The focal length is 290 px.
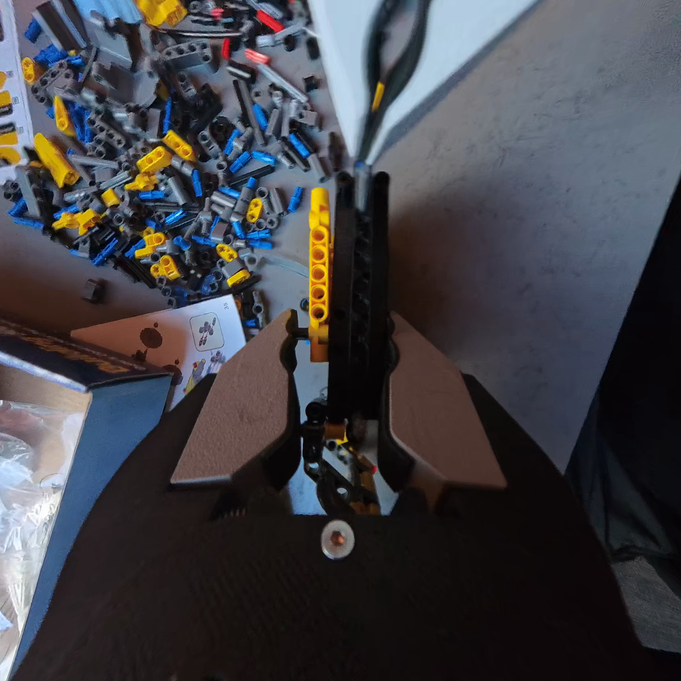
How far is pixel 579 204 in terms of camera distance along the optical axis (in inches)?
6.88

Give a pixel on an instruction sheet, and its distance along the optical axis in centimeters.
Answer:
[206, 332], 18.8 centimeters

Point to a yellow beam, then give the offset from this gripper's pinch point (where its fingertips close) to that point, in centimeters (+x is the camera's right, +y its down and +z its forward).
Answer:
(319, 272), offset (-0.9, -1.3, -3.2)

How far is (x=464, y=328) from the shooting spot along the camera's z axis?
0.595 feet

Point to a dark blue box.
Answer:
[92,424]

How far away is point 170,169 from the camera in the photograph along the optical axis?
0.623ft

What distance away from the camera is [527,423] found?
0.18 metres

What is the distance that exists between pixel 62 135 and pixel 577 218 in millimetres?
343

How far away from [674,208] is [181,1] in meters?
0.37

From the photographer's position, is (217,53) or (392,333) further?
(217,53)

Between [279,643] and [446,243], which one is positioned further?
[446,243]

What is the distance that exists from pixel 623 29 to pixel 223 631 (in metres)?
0.32

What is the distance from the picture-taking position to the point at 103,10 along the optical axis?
18.6 centimetres

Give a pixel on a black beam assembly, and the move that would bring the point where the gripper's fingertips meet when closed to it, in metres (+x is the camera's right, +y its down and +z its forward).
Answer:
(359,294), offset (0.008, -0.003, -0.043)

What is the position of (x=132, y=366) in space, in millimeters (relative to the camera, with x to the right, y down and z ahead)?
(-120, 15, 164)

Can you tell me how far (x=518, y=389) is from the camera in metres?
0.18

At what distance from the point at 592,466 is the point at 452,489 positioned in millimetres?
274

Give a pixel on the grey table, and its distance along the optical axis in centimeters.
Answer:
[516, 184], 17.7 centimeters

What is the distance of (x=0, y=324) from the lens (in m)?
0.17

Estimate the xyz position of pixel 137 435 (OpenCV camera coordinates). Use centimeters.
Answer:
(-12.1, 5.6, 17.0)

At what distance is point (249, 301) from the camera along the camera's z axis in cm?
18.5

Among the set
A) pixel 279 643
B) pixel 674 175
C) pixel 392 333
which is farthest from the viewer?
pixel 674 175
